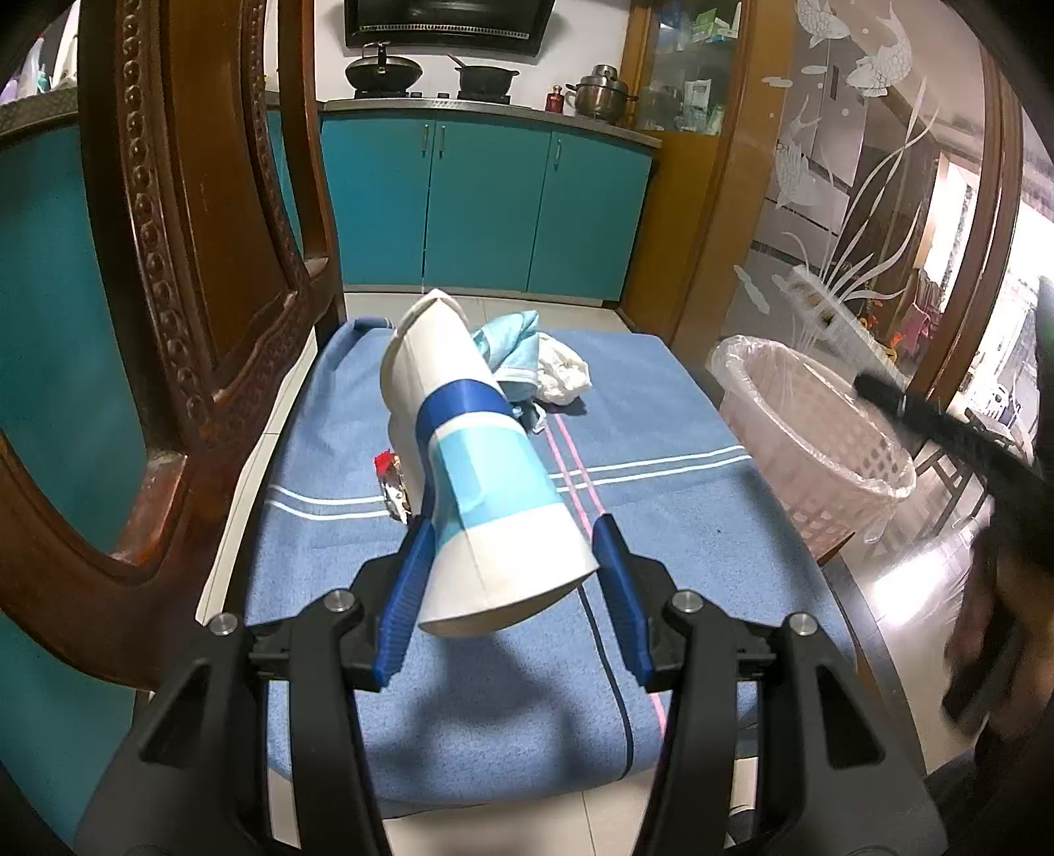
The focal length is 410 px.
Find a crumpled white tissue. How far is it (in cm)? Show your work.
Location: (560, 376)
Opposite edges: (563, 406), (566, 345)
Size in the image = √((566 − 563)² + (406 − 345)²) = 61 px
Real size ≈ 5.3 cm
Distance from the camera = focal length × real size ÷ size in the image = 410 × 5.3 ÷ 61 = 35.6 cm
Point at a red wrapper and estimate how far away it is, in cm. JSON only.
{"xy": [389, 475], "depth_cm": 25.8}
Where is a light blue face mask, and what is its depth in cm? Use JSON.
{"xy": [511, 349], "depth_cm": 29.8}
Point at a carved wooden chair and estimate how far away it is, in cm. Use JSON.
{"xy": [198, 277], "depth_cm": 14.6}
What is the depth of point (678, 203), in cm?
120.3
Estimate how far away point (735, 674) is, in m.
0.051
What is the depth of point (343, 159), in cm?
113.8
